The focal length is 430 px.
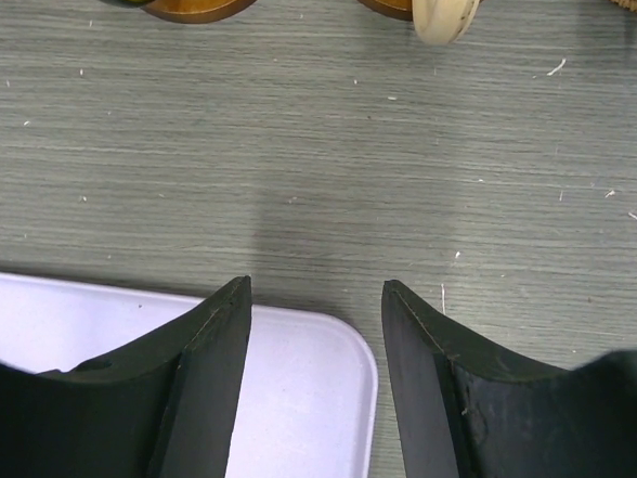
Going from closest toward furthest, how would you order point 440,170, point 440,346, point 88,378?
1. point 88,378
2. point 440,346
3. point 440,170

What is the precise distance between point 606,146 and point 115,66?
0.27m

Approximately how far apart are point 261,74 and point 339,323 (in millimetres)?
140

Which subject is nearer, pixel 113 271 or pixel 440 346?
pixel 440 346

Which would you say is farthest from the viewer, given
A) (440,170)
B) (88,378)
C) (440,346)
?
(440,170)

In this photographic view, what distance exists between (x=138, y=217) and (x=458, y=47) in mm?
197

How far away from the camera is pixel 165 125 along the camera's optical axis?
23.4cm

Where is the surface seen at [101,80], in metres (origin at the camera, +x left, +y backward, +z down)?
(0.121, -0.235, -0.088)

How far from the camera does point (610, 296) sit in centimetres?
22.4

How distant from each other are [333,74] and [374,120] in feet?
0.11

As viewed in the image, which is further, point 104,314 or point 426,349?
point 104,314

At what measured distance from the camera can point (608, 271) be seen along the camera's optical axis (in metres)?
0.22

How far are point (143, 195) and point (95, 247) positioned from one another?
0.132 ft

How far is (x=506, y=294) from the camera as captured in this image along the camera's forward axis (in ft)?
0.74

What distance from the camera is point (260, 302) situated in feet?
0.77

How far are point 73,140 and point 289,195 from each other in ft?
0.41

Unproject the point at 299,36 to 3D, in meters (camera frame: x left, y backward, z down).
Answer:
(0.010, -0.229, -0.110)

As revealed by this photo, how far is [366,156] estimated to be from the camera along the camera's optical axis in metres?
0.23

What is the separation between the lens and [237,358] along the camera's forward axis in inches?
5.01

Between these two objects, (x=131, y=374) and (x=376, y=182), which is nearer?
(x=131, y=374)

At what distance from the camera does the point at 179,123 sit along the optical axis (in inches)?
9.20

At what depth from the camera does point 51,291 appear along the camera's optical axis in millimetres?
237

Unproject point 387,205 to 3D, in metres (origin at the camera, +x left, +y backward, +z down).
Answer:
(-0.037, -0.229, -0.018)
